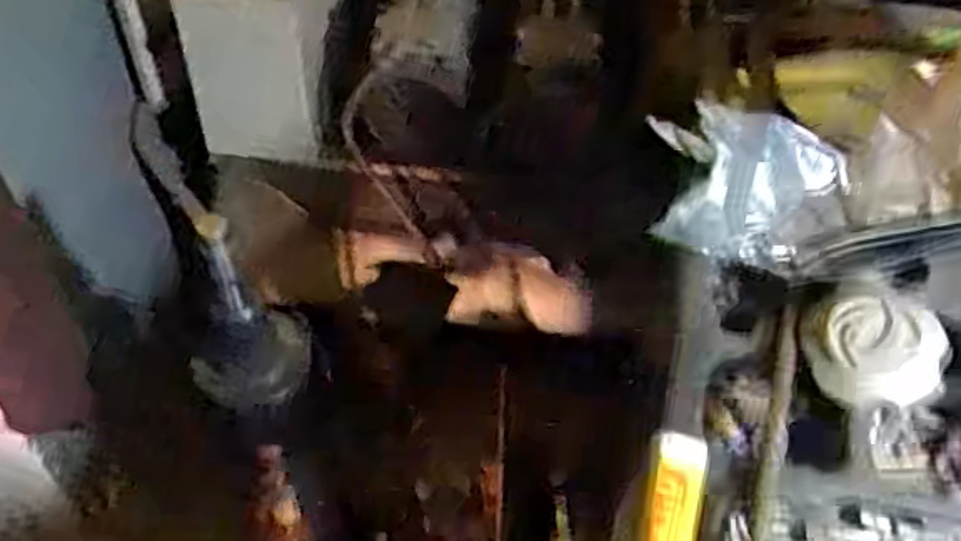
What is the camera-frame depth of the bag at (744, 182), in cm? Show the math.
Edge pixels: (653, 224), (848, 223)
Real size across the view ~ 14.4 cm
Apparent size = sqrt((848 - 653)**2 + (224 - 223)**2) = 195 px
Focal length ~ 930 px
Distance = focal length * real size / apparent size = 930 * 14.4 / 195 = 68.7 cm
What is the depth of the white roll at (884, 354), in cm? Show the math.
Edge pixels: (800, 348), (951, 348)
Real size across the view ~ 9.7 cm
Apparent size = 951 - 800 = 151 px
Distance = focal length * real size / apparent size = 930 * 9.7 / 151 = 59.7 cm
